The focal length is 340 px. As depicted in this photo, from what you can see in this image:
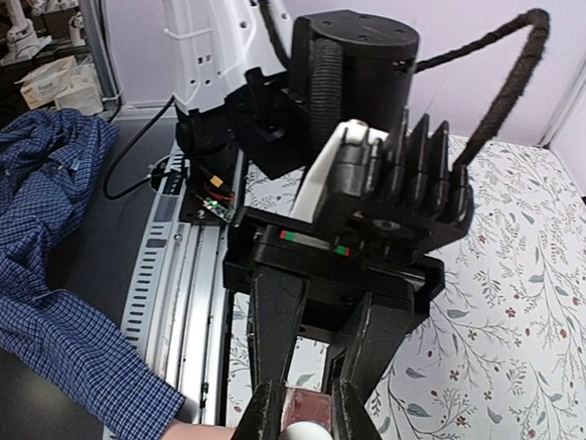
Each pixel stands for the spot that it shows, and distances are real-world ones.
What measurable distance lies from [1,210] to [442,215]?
2.098ft

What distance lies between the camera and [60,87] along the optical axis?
616mm

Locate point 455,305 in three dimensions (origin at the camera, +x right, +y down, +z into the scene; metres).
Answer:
(0.215, 0.114, 0.412)

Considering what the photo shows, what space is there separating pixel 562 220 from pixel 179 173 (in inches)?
27.76

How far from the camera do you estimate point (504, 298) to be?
41.8 centimetres

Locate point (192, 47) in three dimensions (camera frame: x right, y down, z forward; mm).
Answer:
(-110, -187, 332)

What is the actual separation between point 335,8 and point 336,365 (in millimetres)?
574

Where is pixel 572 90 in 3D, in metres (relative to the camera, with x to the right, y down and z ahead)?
(0.646, -0.303, 0.572)

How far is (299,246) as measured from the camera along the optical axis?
0.14 meters

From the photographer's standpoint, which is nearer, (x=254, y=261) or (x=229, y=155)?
(x=254, y=261)

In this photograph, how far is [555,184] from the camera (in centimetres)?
58.3

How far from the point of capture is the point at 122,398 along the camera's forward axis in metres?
0.28

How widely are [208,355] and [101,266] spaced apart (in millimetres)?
200

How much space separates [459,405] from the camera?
330mm

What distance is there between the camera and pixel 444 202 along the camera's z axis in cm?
6.6

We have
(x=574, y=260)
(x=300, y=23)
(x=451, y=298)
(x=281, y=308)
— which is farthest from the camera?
(x=574, y=260)

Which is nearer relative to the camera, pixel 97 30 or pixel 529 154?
pixel 97 30

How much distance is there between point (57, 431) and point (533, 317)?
63.9 cm

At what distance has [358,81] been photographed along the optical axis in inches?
5.85

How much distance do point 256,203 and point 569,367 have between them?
0.53 m

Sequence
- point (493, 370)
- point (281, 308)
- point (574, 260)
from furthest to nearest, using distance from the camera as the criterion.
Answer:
1. point (574, 260)
2. point (493, 370)
3. point (281, 308)

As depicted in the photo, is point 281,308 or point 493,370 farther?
point 493,370

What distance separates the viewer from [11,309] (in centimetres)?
30.9
